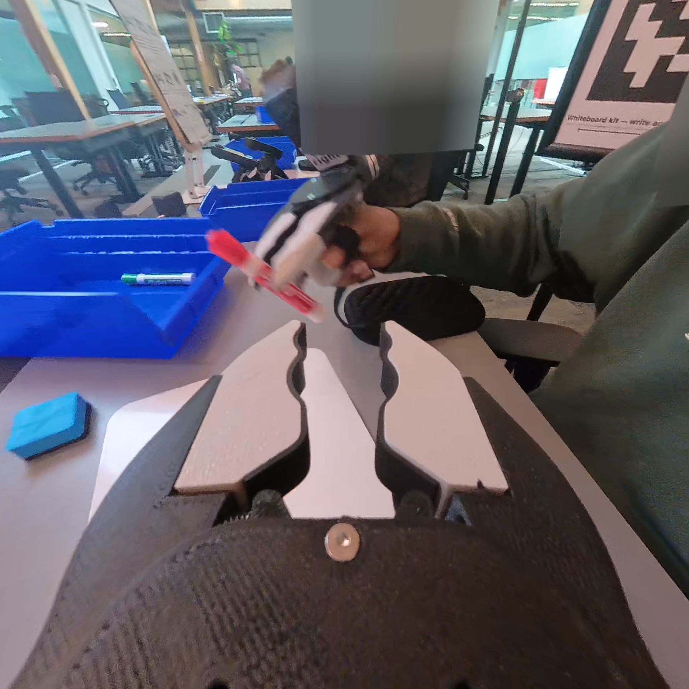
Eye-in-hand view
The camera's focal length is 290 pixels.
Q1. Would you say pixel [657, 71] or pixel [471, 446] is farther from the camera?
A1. Pixel [657, 71].

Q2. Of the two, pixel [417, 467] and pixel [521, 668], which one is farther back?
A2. Pixel [417, 467].

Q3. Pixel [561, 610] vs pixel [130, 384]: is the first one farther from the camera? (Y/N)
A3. N.

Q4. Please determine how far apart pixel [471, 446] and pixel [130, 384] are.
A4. About 375 mm.

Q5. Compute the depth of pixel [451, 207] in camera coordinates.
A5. About 343 mm.

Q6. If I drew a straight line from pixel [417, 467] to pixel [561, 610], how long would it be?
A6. About 30 mm.

